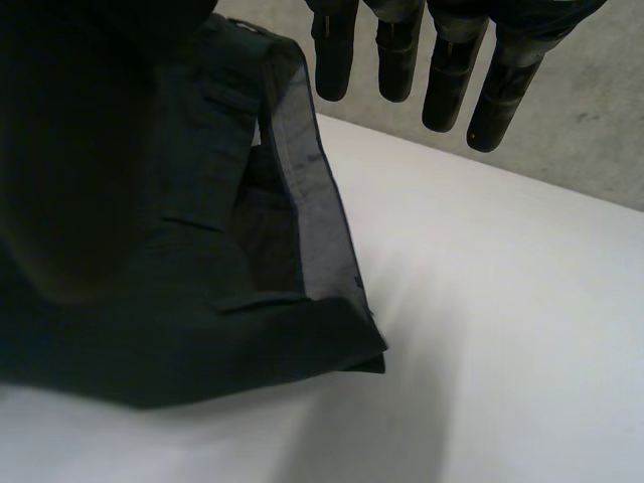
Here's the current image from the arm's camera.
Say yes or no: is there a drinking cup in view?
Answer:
No, there isn't.
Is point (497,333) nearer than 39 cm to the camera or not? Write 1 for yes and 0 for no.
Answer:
1
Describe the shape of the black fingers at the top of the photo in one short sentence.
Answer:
They are long and narrow with rounded tips.
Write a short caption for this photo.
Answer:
Dark fabric held over a white table
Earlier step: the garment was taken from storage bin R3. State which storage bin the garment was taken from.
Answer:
Bin R3
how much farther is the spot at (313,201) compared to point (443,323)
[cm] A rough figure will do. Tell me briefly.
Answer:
By about 5 cm.
